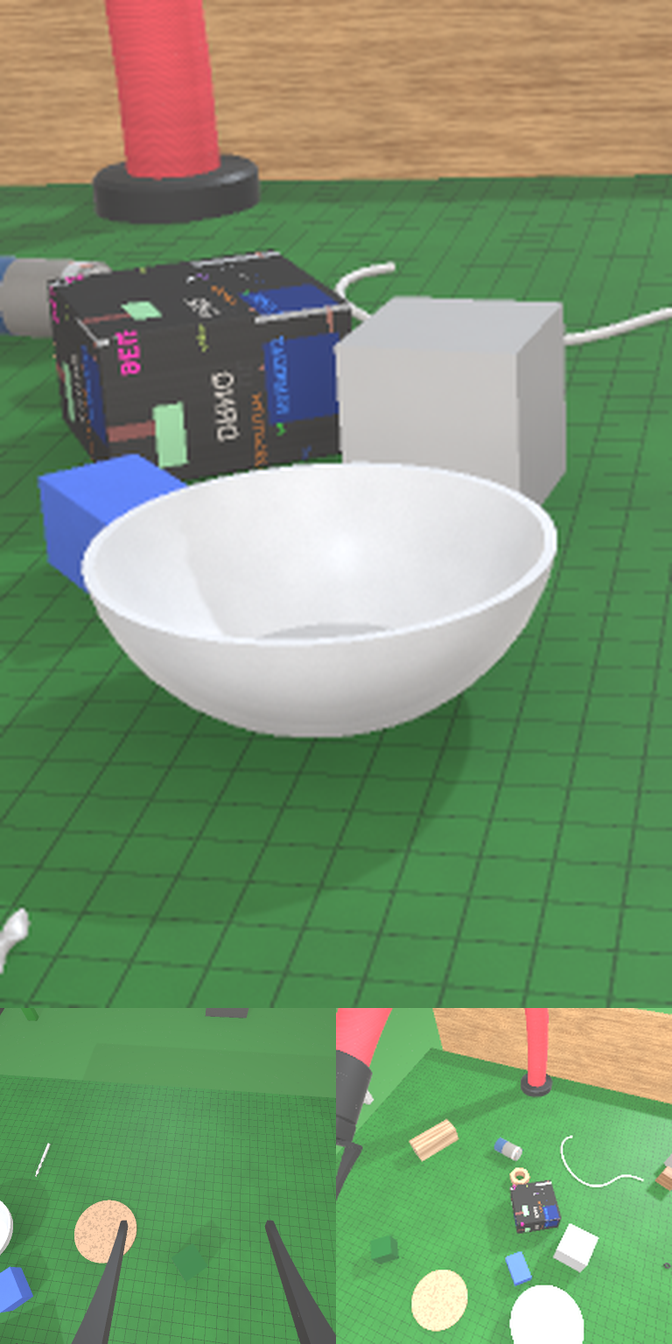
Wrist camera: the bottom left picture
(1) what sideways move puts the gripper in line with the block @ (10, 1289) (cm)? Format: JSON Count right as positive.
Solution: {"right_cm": -24.3}
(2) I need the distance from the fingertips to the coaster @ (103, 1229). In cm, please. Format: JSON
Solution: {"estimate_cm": 29.0}
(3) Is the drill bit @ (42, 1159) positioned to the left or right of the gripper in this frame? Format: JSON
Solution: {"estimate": "left"}
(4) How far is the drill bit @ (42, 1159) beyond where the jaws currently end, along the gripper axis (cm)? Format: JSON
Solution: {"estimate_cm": 26.4}
